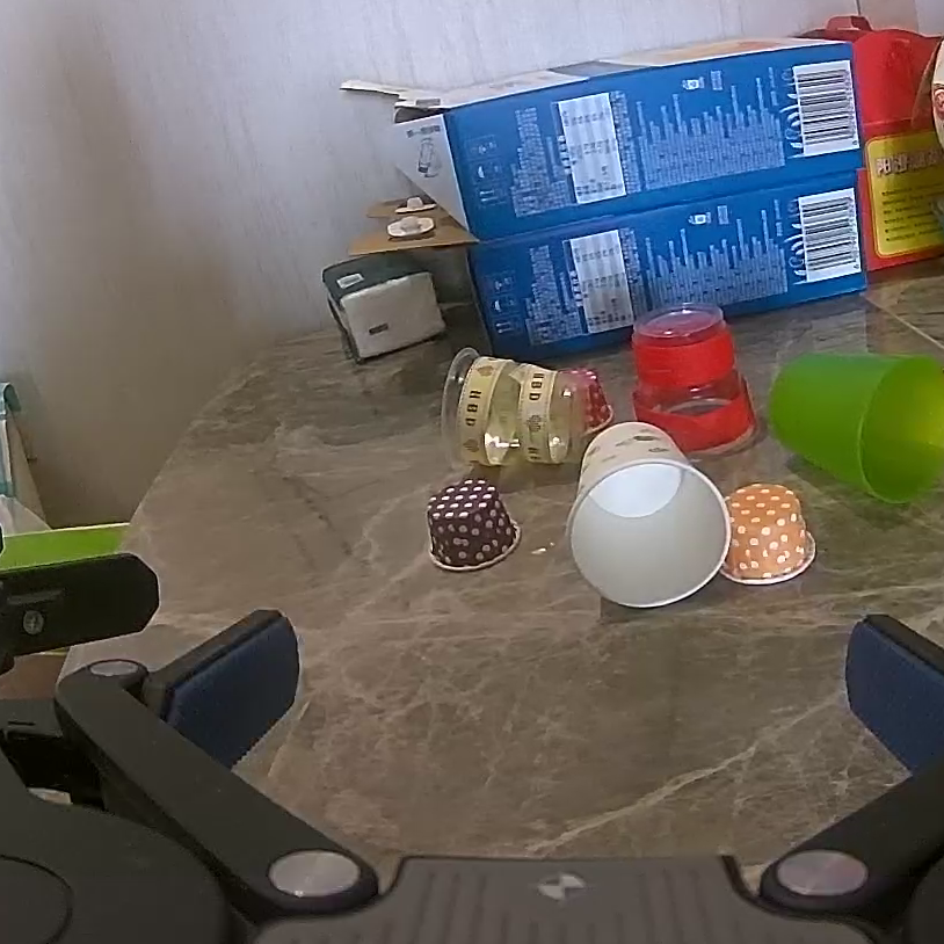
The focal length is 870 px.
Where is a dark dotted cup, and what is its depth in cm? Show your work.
Location: (471, 525)
Endpoints: (445, 486), (489, 568)
Size in the image = √((489 - 445)² + (568 - 486)²) = 93 px
Physical size ≈ 4.9 cm
Distance = focal length · physical size / size in the image = 870 · 4.9 / 93 = 45.8 cm
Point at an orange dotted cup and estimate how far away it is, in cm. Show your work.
Location: (770, 534)
Endpoints: (767, 586), (774, 484)
Size in the image = √((774 - 767)² + (586 - 484)²) = 102 px
Physical size ≈ 4.7 cm
Distance = focal length · physical size / size in the image = 870 · 4.7 / 102 = 40.1 cm
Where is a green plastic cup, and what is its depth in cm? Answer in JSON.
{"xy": [863, 423], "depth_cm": 38.6}
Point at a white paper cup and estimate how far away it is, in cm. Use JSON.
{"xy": [645, 528], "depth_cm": 37.1}
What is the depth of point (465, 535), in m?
0.435
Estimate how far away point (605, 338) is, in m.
0.671
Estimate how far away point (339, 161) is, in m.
0.827
